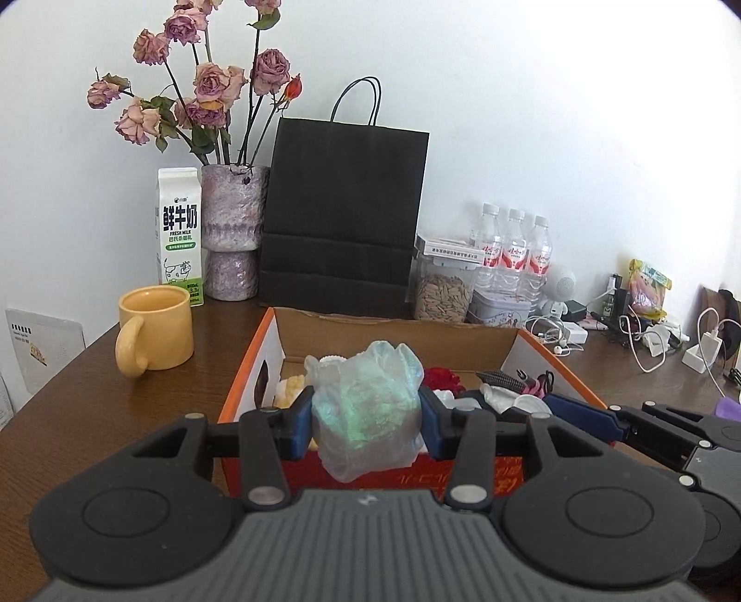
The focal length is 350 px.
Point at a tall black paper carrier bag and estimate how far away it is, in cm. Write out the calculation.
Location: (345, 217)
Edges: (269, 184), (419, 205)
Apparent size = √((419 − 269)² + (205 − 184)²) = 151 px
True size ≈ 24.8 cm
Depth = focal length × true size / apparent size = 350 × 24.8 / 151 = 57.5 cm
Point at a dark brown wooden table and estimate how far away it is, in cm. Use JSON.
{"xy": [92, 393], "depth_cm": 28.3}
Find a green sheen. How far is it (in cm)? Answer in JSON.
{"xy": [368, 407], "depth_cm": 12.7}
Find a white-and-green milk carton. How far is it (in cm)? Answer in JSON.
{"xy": [178, 231], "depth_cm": 48.2}
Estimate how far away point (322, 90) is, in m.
0.566
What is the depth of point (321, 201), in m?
0.543
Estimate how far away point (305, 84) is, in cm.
56.0
